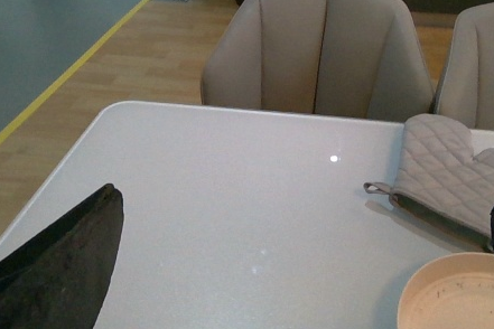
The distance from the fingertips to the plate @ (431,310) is 17.0in.
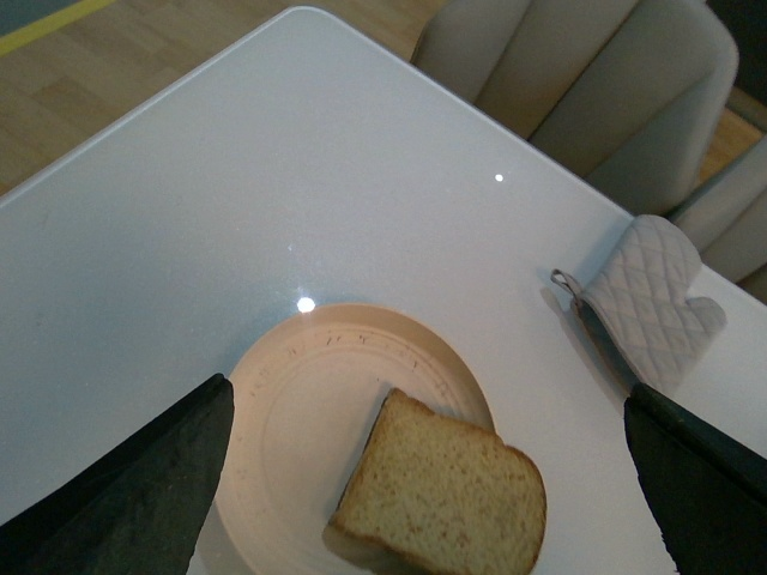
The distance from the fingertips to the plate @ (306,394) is 11.2in.
